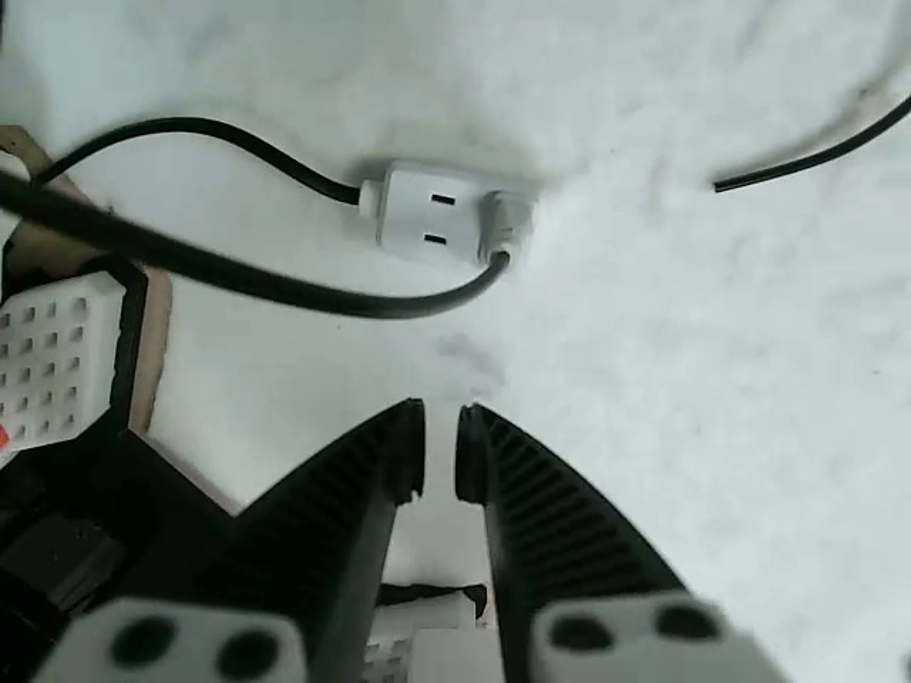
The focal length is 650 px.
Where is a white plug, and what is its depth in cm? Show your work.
Position in the image: (437, 214)
Edges: (361, 202), (531, 229)
Size in pixels = √((531 - 361)² + (229 - 202)²) = 172 px
Real size ≈ 5.4 cm
Distance from the camera = focal length · real size / size in pixels = 650 · 5.4 / 172 = 20.4 cm
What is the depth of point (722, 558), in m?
0.243
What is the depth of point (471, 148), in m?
0.200
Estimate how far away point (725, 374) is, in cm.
22.1
